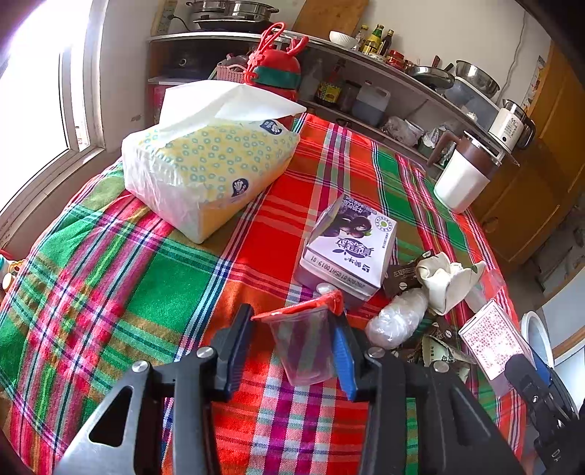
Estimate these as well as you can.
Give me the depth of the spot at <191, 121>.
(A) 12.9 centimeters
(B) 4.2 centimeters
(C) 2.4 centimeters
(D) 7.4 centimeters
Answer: (A) 12.9 centimeters
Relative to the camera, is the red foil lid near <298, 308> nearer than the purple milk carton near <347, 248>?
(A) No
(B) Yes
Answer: (B) Yes
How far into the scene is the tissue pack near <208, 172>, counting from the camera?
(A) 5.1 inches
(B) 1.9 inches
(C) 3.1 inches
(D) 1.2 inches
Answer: (A) 5.1 inches
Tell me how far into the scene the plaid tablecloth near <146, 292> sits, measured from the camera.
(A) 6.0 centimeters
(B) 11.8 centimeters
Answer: (B) 11.8 centimeters
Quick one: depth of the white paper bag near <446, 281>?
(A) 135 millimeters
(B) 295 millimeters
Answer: (A) 135 millimeters
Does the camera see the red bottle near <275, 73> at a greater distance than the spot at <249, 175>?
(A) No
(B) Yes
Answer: (B) Yes
